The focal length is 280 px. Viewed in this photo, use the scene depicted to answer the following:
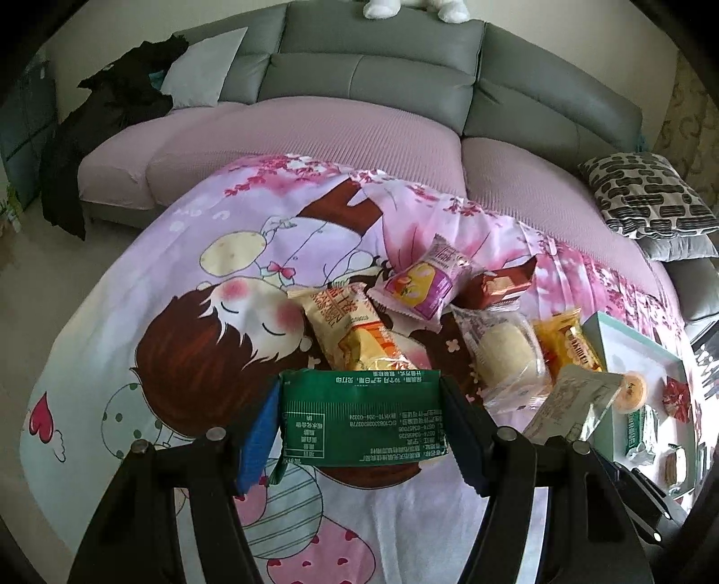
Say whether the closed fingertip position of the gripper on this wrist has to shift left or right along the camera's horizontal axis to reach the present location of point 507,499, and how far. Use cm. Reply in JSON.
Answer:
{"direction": "right", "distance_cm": 3.7}

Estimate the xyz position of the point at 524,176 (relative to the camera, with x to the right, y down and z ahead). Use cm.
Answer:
(38.2, -30.6, 49.7)

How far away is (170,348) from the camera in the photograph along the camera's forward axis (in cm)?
17.9

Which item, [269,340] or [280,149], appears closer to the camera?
[269,340]

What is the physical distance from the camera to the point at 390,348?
0.572 feet

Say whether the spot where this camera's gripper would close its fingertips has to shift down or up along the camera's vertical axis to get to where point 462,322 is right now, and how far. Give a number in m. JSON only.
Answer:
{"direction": "up", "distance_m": 0.024}

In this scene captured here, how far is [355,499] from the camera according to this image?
145mm

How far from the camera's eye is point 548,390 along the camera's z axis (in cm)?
17.4

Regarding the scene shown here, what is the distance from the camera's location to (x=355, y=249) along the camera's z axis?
0.26m

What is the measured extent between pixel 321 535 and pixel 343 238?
252mm

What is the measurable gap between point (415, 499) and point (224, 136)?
0.72 meters

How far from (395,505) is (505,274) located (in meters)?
0.21

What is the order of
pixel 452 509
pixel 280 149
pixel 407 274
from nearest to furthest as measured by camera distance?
pixel 452 509
pixel 407 274
pixel 280 149

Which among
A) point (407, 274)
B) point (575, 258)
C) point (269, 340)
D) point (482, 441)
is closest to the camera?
point (482, 441)

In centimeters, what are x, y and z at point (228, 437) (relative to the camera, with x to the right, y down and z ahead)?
(-4.0, 3.9, 7.2)

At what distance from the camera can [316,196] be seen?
1.029 ft

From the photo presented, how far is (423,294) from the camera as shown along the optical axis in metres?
0.21

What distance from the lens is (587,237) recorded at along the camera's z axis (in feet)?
1.27

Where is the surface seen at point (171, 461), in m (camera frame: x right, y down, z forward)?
(-0.059, 0.048, 0.062)

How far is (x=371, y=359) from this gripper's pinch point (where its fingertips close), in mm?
39

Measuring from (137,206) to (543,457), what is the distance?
926 millimetres

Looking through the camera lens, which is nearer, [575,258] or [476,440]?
[476,440]

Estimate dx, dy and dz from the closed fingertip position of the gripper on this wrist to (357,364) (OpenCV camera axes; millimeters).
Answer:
(-1, -1, 36)

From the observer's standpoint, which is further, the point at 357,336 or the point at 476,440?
the point at 357,336

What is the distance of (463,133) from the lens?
0.76 meters

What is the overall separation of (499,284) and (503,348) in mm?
62

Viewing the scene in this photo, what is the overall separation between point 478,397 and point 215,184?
399 mm
